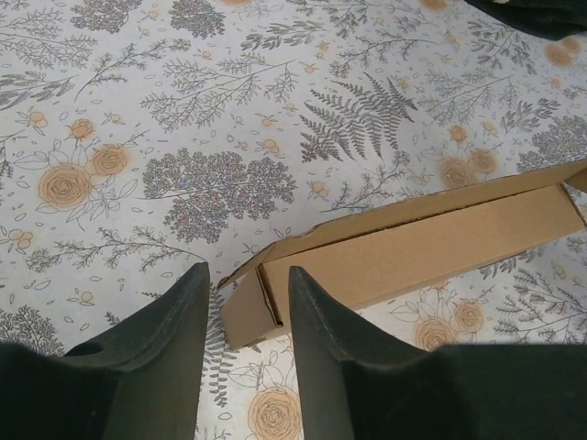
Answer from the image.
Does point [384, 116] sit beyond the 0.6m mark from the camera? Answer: no
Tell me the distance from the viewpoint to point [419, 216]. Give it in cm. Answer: The camera is 20.8cm from point [419, 216].
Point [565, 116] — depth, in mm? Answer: 501mm.
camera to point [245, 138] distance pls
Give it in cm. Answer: Looks like 36.2cm.
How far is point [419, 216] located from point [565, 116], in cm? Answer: About 41.0cm, straight-line.
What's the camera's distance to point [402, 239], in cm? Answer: 20.3cm.
